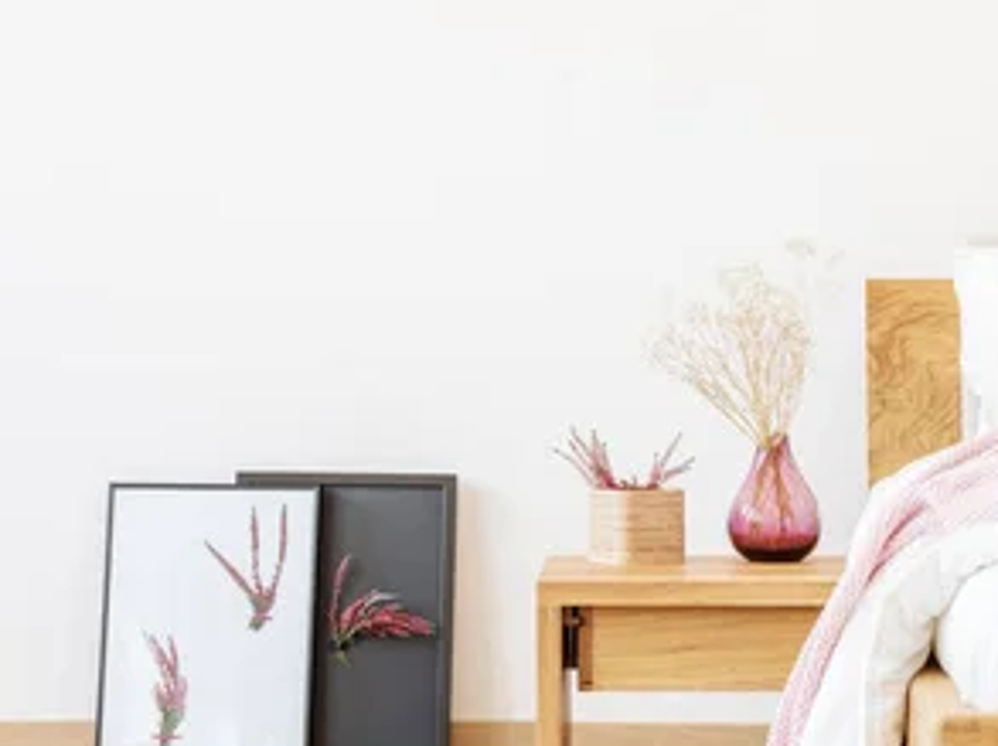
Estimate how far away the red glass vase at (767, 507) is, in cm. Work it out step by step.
Edges: (774, 438), (774, 563)
Physical span ≈ 20.5 cm
Span in the image = 563 − 438 = 125 px
Focal length ≈ 2560 px
Depth = focal length × physical span / span in the image = 2560 × 20.5 / 125 = 419.8 cm
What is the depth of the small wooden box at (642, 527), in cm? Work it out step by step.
Edges: (588, 525), (684, 525)
Physical span ≈ 15.3 cm
Span in the image = 684 − 588 = 96 px
Depth = focal length × physical span / span in the image = 2560 × 15.3 / 96 = 408.0 cm
